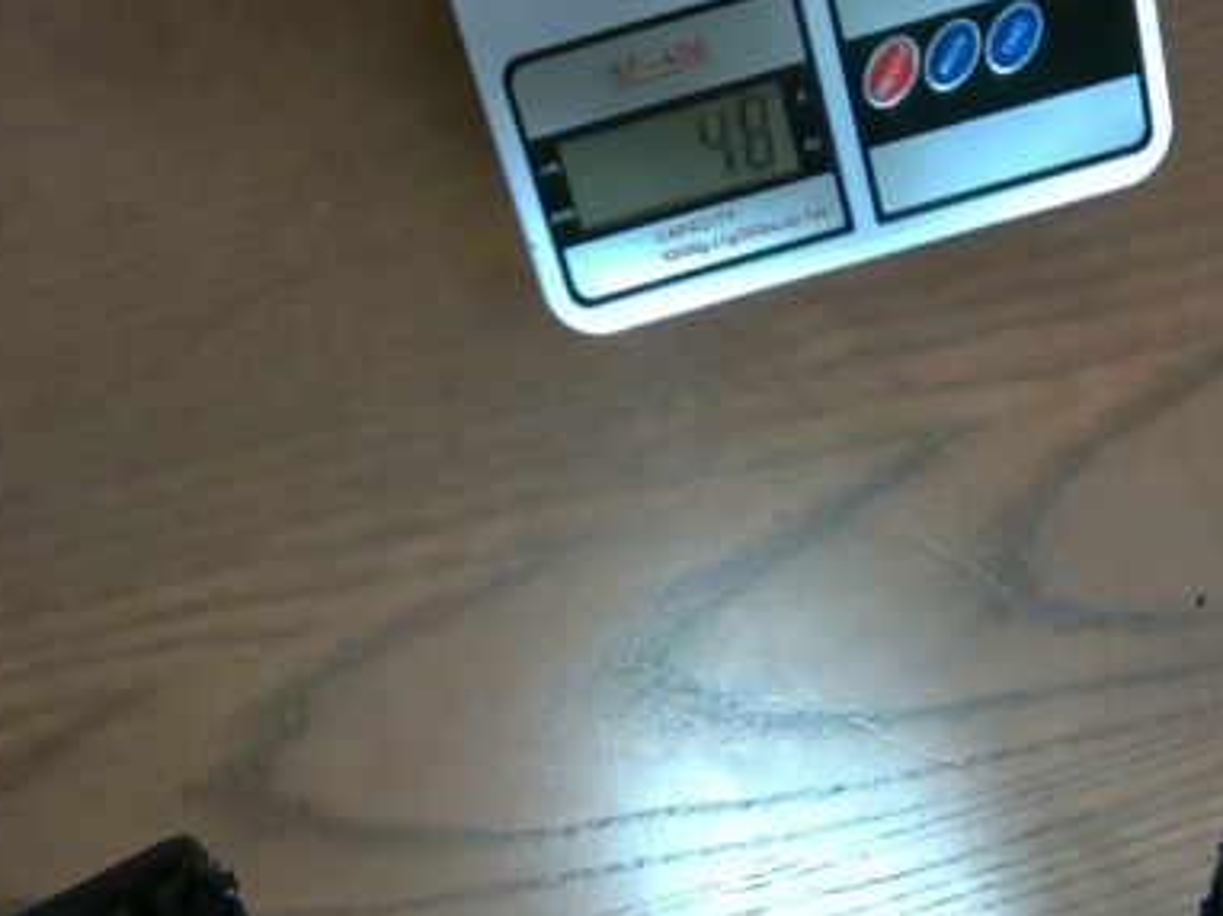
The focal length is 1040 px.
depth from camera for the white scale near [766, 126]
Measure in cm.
approx. 23.4 centimeters
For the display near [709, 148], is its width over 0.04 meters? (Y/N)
N
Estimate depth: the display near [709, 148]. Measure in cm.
approx. 23.4 centimeters
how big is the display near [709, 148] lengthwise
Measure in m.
approx. 0.051 meters
